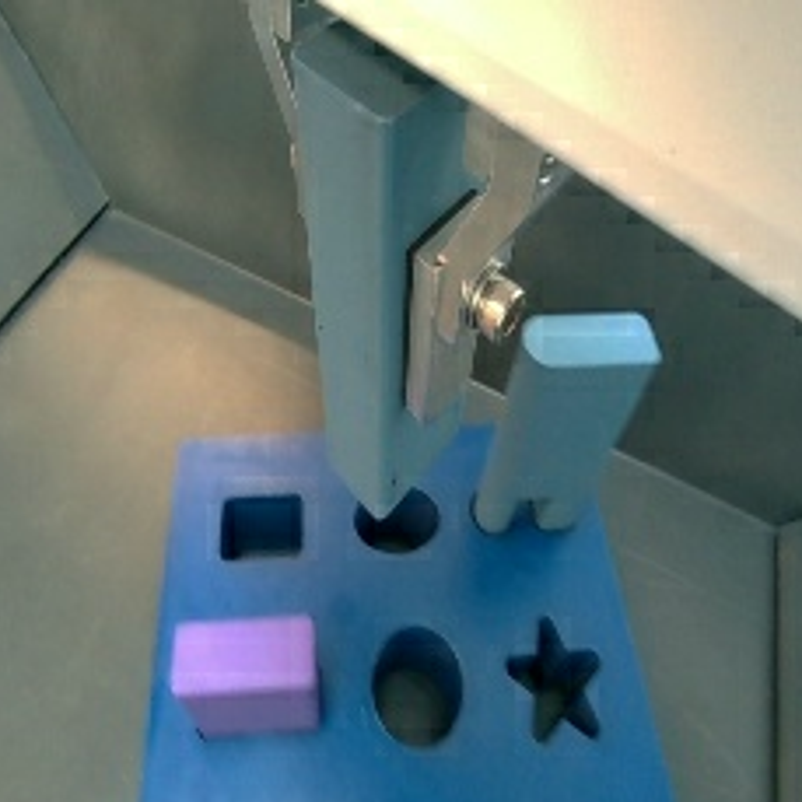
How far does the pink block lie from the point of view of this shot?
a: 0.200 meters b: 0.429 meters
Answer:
a
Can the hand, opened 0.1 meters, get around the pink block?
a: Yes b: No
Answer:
a
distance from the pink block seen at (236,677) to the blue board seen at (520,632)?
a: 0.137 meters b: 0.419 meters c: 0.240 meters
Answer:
a
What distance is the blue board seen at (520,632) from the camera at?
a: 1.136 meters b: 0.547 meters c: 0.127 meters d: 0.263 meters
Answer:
d
